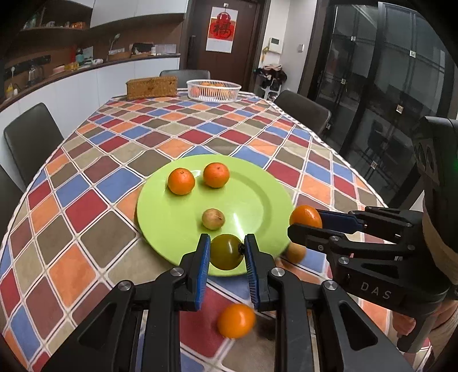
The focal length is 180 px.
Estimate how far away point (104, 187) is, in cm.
24.2
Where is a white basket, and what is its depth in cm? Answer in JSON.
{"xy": [226, 93], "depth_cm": 68.1}
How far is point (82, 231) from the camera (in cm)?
17.6
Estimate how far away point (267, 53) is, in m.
1.619
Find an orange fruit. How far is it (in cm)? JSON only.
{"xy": [236, 320], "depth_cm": 12.0}
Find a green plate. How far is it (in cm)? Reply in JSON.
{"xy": [255, 204], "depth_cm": 25.4}
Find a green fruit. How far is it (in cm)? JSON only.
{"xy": [225, 255], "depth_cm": 11.6}
